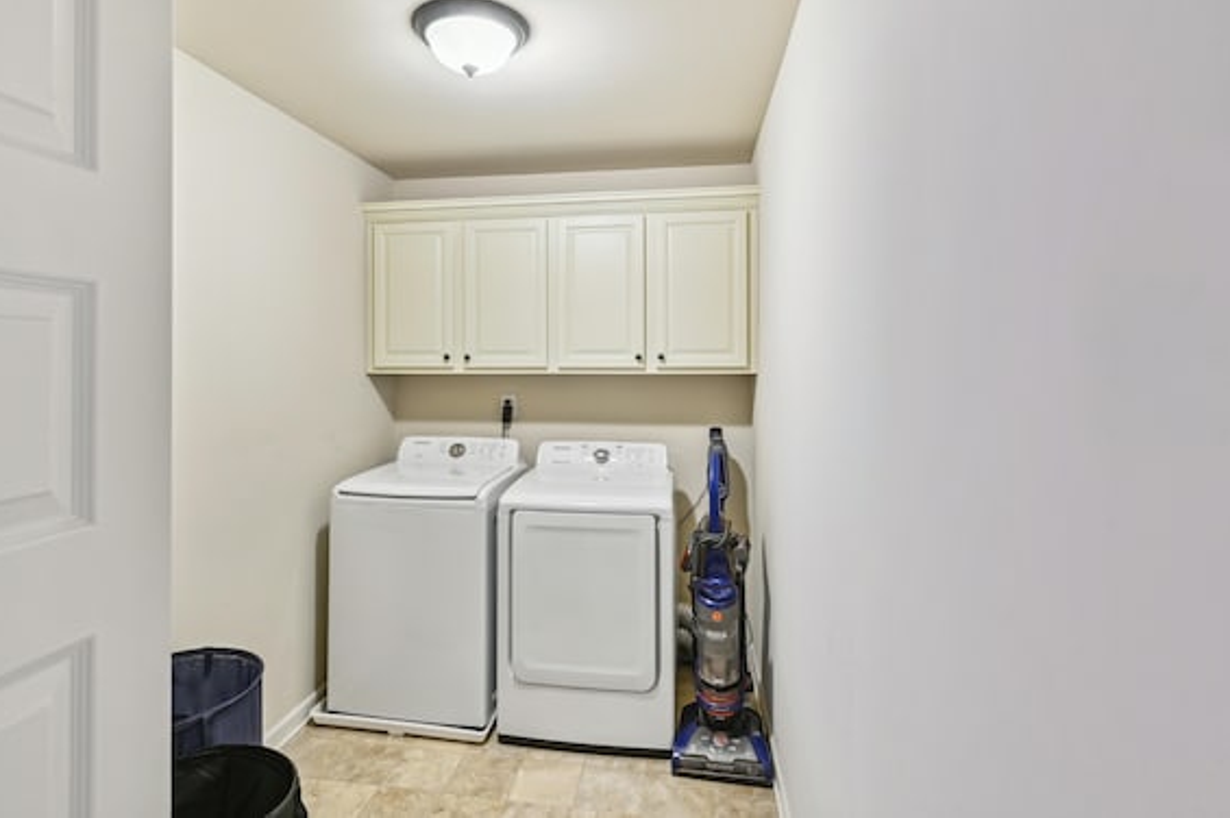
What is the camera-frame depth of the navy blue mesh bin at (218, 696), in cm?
212.1
